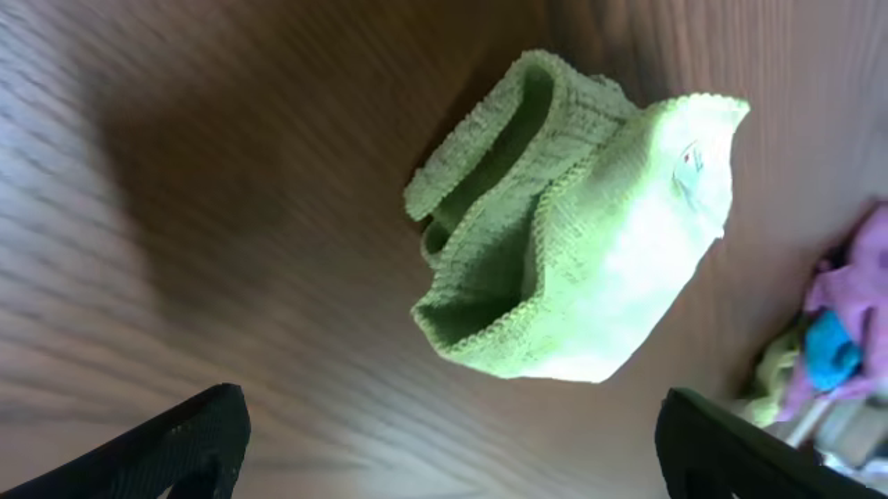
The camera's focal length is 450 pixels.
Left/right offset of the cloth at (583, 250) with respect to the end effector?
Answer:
right 0.042 meters
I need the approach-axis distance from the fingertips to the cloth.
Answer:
roughly 0.053 meters
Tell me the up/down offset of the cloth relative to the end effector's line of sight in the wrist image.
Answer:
up 0.011 meters
